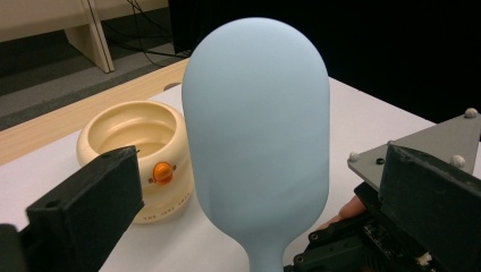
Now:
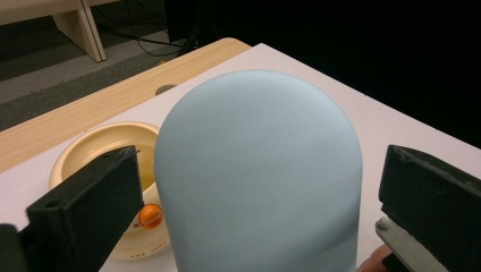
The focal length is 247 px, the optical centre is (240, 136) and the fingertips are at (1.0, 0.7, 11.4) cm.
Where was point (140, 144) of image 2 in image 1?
[152, 123]
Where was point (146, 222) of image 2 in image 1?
[159, 178]
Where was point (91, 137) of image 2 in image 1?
[111, 113]
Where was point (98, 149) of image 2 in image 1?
[116, 125]
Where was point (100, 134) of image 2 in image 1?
[118, 111]
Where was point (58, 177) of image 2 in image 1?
[86, 146]
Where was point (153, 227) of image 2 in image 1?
[166, 183]
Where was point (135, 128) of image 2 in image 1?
[149, 107]
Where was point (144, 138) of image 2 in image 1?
[157, 117]
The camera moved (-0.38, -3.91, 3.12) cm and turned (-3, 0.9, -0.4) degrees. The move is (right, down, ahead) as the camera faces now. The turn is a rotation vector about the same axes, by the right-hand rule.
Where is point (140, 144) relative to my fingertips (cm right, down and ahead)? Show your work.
Match in image 1: (152, 123)
Lens distortion: small
Without the rotation = (152, 123) rotated by (3, -0.9, 0.4) degrees = (147, 109)
Disparity in y = 109 − 144 = -35 px
Pixels from centre = 109 − 136 = -27 px
Depth = (focal length × move down − pixels from centre × move ahead) ÷ disparity = (247 × (-3.91) − (-27) × 3.12) ÷ (-35) = (-965.77 − (-84.24)) ÷ (-35) = -881.53 ÷ (-35) = 25.2 cm
Right of the camera = (x − centre x) × depth ÷ focal length = (140 − 240) × 25.2 ÷ 247 = -10.2 cm
Down from the camera = (y − centre y) × depth ÷ focal length = (144 − 136) × 25.2 ÷ 247 = 0.8 cm
Offset = (right, down, depth) − fingertips = (-10.2, 0.8, 25.2) − (1.0, 0.7, 11.4) = (-11.2, 0.1, 13.8) cm
Would closing now pinch that exact spot? no
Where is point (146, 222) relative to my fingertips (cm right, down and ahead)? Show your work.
Match in image 1: (159, 178)
Lens distortion: small
Without the rotation = (159, 178) rotated by (3, -0.9, 0.4) degrees = (155, 164)
Disparity in y = 164 − 222 = -58 px
Pixels from centre = 164 − 136 = 28 px
Depth = (focal length × move down − pixels from centre × move ahead) ÷ disparity = (247 × (-3.91) − 28 × 3.12) ÷ (-58) = (-965.77 − 87.36) ÷ (-58) = -1053.13 ÷ (-58) = 18.2 cm
Right of the camera = (x − centre x) × depth ÷ focal length = (146 − 240) × 18.2 ÷ 247 = -6.9 cm
Down from the camera = (y − centre y) × depth ÷ focal length = (222 − 136) × 18.2 ÷ 247 = 6.3 cm
Offset = (right, down, depth) − fingertips = (-6.9, 6.3, 18.2) − (1.0, 0.7, 11.4) = (-7.9, 5.6, 6.8) cm
Would closing now pinch that exact spot? no
